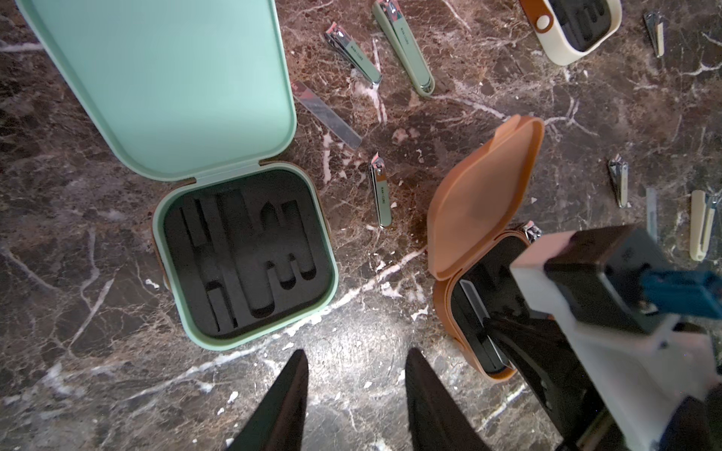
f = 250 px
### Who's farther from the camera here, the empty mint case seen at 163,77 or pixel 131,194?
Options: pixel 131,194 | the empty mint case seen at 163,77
pixel 131,194

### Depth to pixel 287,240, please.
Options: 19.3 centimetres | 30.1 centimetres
19.3 centimetres

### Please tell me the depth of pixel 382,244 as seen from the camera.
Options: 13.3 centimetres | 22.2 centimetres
22.2 centimetres

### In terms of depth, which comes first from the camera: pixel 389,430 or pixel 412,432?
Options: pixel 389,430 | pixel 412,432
pixel 412,432

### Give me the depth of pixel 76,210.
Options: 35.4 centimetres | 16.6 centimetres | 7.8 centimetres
16.6 centimetres

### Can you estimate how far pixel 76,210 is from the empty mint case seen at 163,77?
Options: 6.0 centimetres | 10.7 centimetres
10.7 centimetres

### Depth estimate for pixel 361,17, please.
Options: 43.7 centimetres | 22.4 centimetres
22.4 centimetres

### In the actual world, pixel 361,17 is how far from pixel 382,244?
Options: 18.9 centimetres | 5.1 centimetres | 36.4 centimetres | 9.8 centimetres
18.9 centimetres

